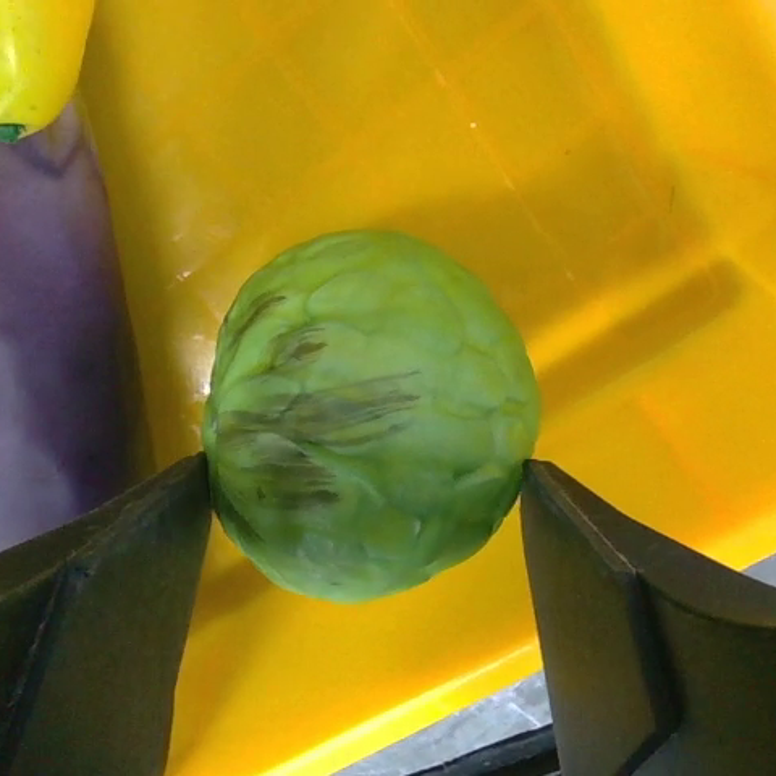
Q: If an object sitting exactly at the photo's centre swapped places with the yellow tray at pixel (632, 149), which way would the yellow tray at pixel (632, 149) move, right or left? Answer in JSON.
A: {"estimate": "left"}
Q: If a pan meant to centre the eggplant went the wrong way, which edge of the view would the eggplant drift toward, right or left? Answer in JSON.
A: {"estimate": "left"}
